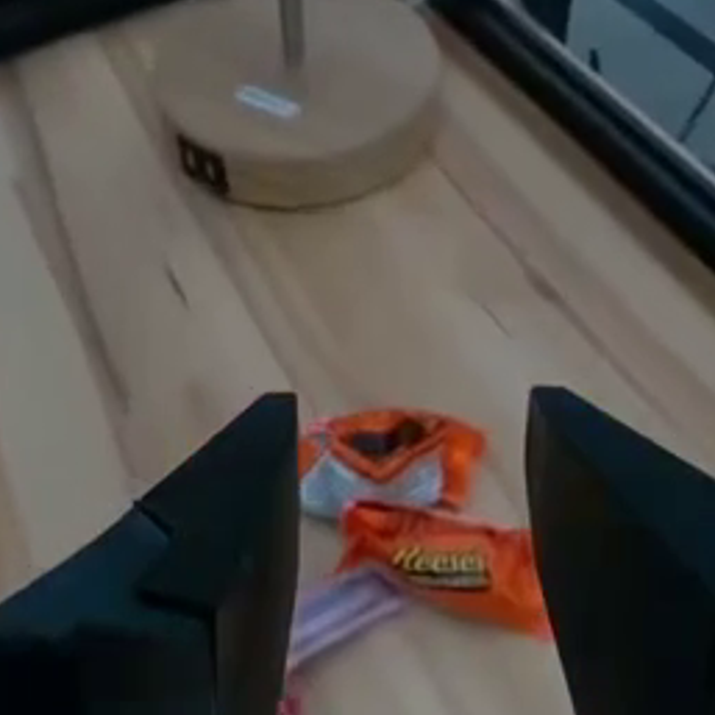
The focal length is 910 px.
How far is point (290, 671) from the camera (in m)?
0.282
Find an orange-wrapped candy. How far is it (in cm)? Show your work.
Pixel: (454, 560)
Opposite edges: (439, 605), (460, 521)
Size in the image = sqrt((460 - 439)^2 + (605 - 521)^2) = 87 px
Real size: about 2.7 cm
Distance = focal length * real size / size in the image = 910 * 2.7 / 87 = 28.2 cm
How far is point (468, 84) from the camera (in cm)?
47.1
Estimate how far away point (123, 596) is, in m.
0.061
